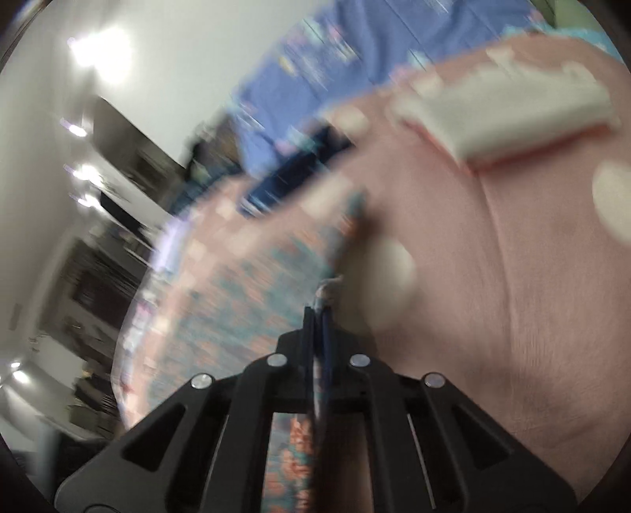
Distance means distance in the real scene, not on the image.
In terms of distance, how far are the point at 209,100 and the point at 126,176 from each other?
234.5 cm

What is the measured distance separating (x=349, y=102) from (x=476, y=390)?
67.0 centimetres

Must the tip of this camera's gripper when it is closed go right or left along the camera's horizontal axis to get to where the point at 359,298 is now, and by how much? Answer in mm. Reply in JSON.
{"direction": "right", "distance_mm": 28}

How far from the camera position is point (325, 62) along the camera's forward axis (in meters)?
0.765

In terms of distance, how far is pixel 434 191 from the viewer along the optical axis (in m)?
0.174

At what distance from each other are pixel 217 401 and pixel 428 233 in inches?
6.07

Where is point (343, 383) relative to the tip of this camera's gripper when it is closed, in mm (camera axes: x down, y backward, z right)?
(9, 55, 8)

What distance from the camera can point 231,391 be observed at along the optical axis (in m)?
0.069

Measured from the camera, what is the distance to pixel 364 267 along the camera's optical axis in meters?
0.175

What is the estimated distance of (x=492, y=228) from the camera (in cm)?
11.6

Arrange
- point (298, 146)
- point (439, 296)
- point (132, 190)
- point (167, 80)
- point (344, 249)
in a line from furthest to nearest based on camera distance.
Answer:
point (132, 190)
point (167, 80)
point (298, 146)
point (344, 249)
point (439, 296)

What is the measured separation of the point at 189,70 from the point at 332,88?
103.2 cm

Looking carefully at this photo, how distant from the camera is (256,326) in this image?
24.0 cm

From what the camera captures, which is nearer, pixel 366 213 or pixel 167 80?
pixel 366 213

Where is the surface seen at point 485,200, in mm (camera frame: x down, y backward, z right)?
(-34, -130, 112)

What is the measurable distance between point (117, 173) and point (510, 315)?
3828mm

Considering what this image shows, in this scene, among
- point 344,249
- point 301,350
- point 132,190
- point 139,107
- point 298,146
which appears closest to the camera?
point 301,350

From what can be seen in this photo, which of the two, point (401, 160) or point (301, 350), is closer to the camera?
point (301, 350)

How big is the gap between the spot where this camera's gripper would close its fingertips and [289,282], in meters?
0.114

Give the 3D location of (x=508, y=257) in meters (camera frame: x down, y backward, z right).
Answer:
(0.003, -0.099, 0.102)

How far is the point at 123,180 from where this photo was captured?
8.143 feet

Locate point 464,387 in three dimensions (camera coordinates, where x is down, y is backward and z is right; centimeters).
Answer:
(6.0, -7.9, 6.5)

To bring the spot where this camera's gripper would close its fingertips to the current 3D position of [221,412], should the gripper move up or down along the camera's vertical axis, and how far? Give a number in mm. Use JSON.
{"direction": "down", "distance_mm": 18}

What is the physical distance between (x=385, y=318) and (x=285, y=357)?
7.6cm

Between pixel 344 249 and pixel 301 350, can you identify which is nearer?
pixel 301 350

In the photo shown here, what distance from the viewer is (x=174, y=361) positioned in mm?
361

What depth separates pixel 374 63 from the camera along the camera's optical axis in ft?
2.215
